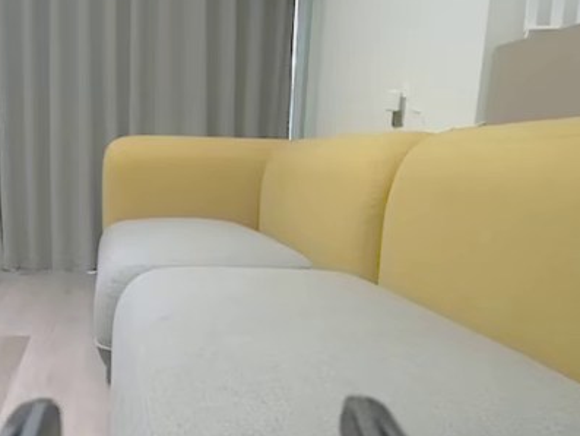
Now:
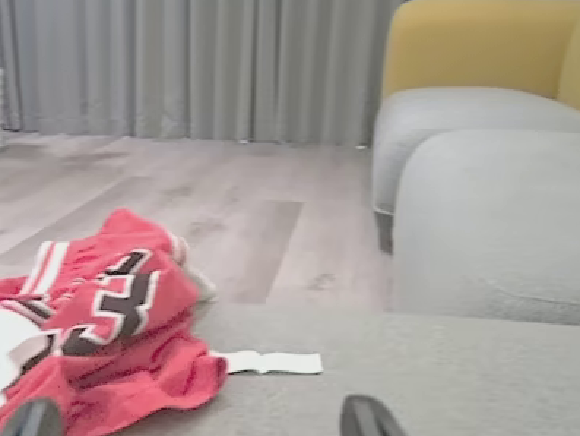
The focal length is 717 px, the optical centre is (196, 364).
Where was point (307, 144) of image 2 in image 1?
[37, 270]
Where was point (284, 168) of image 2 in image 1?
[11, 299]
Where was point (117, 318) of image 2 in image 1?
out of view
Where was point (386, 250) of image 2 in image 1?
[107, 391]
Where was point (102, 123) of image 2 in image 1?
out of view
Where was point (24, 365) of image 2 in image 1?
out of view
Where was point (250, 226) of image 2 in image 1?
out of view
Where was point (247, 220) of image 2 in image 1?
out of view
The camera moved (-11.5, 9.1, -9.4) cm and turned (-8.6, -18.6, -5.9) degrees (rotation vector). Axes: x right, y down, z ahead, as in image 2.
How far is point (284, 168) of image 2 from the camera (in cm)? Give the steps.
In image 1: (11, 299)
Lens distortion: small
Without the rotation = (11, 299) rotated by (8.6, 18.6, 5.9) degrees = (259, 184)
Disparity in x = 259 - 284 = -25 px
Pixels from centre = 259 - 196 = 63 px
Depth = (focal length * move right - pixels from centre * move ahead) / disparity = (717 * (-11.5) - 63 * (-9.4)) / (-25) = (-8245.5 - (-592.2)) / (-25) = -7653.3 / (-25) = 306.1 cm
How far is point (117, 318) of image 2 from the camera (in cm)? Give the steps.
In image 1: out of view, so can't triangulate
Depth: about 35.8 cm
